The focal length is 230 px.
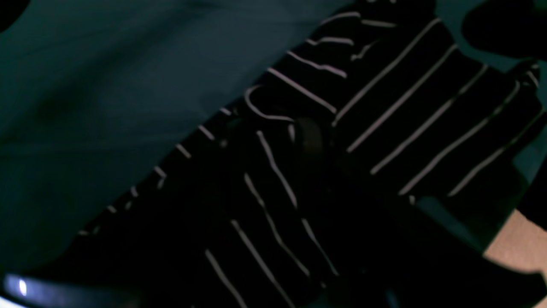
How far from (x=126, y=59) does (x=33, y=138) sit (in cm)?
11.1

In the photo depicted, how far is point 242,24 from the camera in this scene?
236 mm

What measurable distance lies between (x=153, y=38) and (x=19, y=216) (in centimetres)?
20.1

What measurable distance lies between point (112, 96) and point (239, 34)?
0.138m

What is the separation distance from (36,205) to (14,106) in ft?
0.332

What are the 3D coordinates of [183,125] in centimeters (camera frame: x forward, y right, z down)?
(21.6, -8.7, -2.9)

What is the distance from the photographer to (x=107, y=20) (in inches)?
9.36

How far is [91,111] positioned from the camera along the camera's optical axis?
0.218 meters

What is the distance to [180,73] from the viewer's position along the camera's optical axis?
0.741 ft

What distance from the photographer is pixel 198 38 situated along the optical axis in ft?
0.764

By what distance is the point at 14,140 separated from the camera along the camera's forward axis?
0.209m

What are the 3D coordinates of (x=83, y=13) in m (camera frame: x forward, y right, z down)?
(0.240, -0.205, -0.151)

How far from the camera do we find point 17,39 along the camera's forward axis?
23.2 centimetres

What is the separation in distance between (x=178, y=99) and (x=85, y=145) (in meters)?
0.093

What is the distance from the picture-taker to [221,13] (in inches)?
9.40

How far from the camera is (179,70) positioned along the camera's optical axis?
8.91 inches

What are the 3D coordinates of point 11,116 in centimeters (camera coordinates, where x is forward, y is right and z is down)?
(21.4, -25.2, -3.8)

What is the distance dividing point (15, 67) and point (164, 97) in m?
0.158
